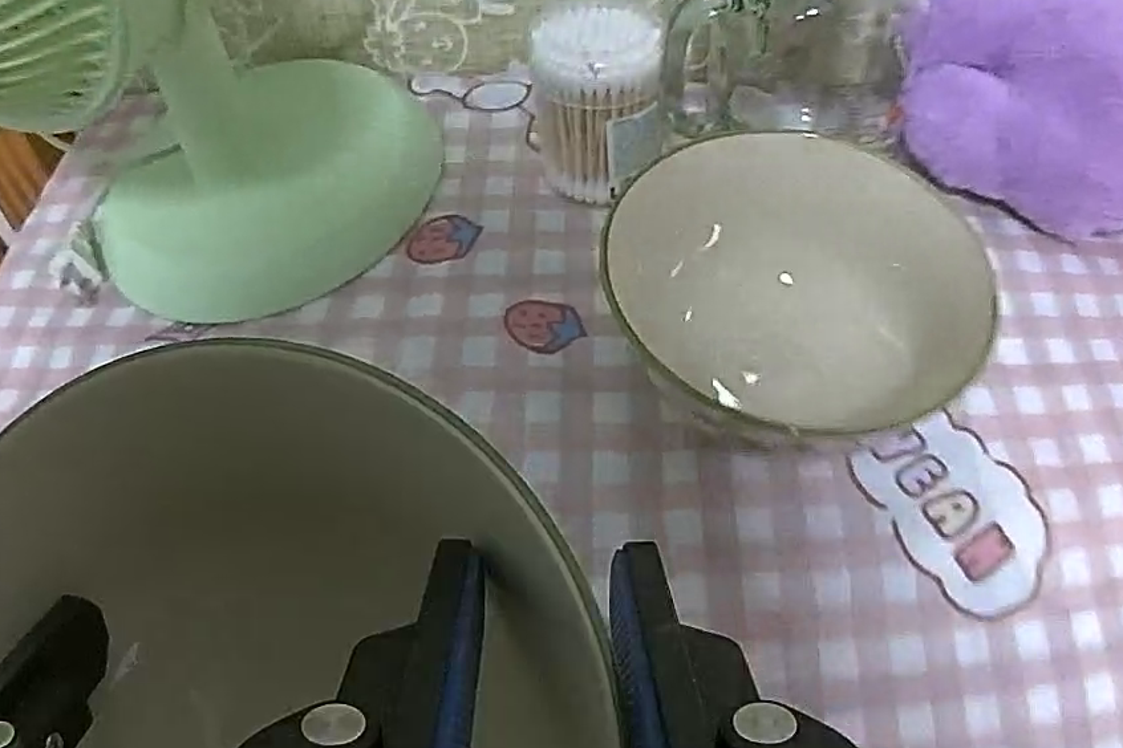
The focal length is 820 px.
If we cropped this photo down to only its left half, would the purple plush toy still be in it? Answer: no
If this image were split down the middle into two tiles, which tile would hold the purple plush toy, left or right? Answer: right
